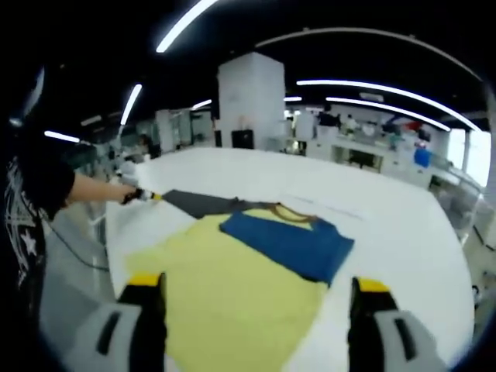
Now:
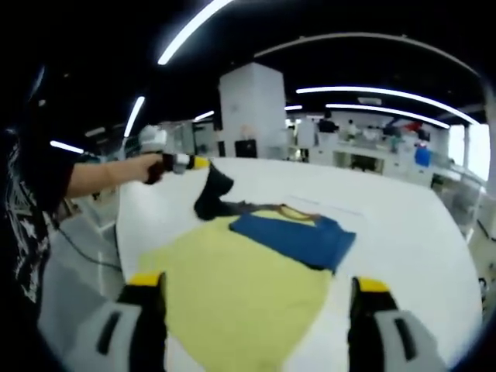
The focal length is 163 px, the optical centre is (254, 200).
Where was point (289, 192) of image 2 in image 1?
[284, 189]
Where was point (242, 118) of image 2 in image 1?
[240, 108]
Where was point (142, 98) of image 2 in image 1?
[139, 86]
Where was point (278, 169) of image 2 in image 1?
[275, 162]
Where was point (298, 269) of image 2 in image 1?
[291, 278]
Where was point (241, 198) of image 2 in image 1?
[234, 195]
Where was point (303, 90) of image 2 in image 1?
[304, 82]
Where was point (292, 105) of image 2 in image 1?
[292, 96]
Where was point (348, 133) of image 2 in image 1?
[347, 128]
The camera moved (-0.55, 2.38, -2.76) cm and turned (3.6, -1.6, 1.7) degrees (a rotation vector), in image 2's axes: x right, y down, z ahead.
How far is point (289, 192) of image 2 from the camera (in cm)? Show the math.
In image 1: (284, 189)
Lens distortion: small
Corrected for the turn = (284, 189) rotated by (-3.6, 1.6, -1.7) degrees = (288, 198)
Shift in y = 198 - 192 = 6 px, too small to triangulate
Depth ~ 63.3 cm
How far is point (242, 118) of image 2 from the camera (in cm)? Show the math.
In image 1: (240, 108)
Lens distortion: too large to triangulate
Depth ~ 292.6 cm
